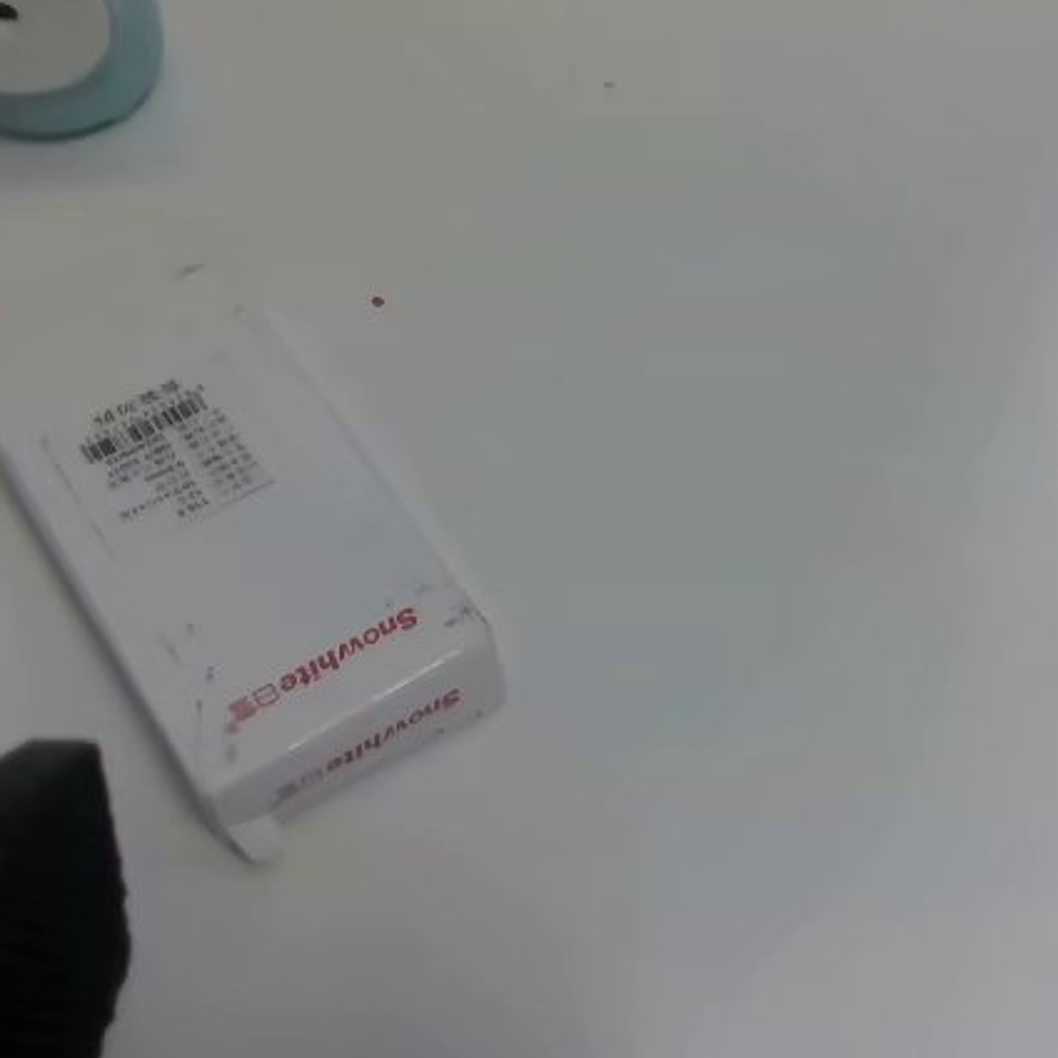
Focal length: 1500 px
Q: How wide is the white Snowhite box, for grasping purposes?
Options: 2 in | 4 in | 1 in | 3 in
A: 3 in
